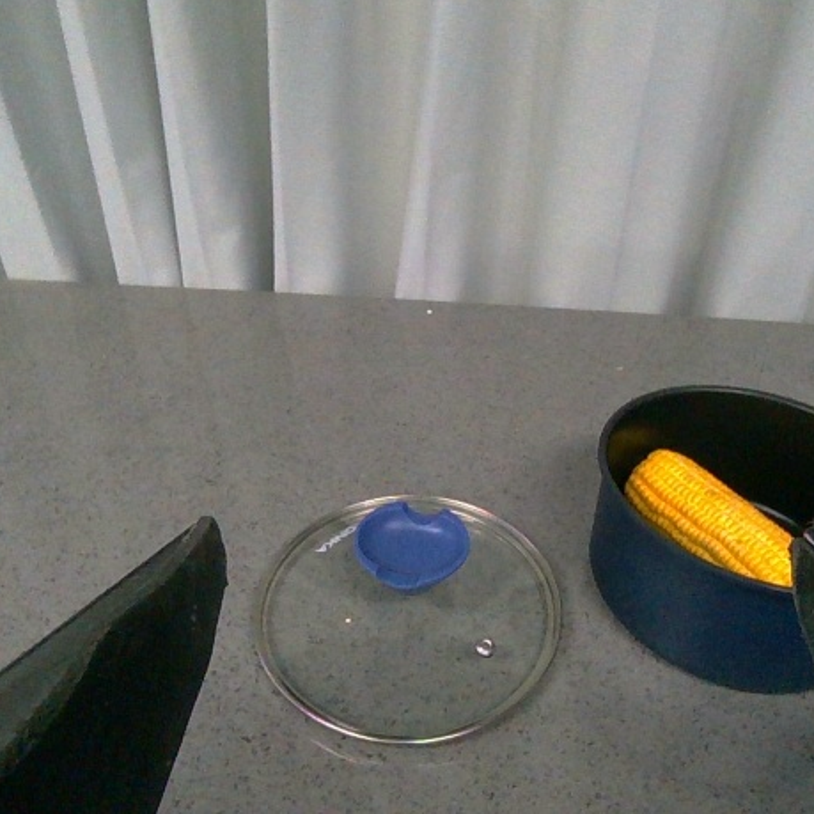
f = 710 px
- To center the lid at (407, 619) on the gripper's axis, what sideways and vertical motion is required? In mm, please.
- left by 25 mm / down by 231 mm
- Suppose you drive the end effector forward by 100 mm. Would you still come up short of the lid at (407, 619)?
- yes
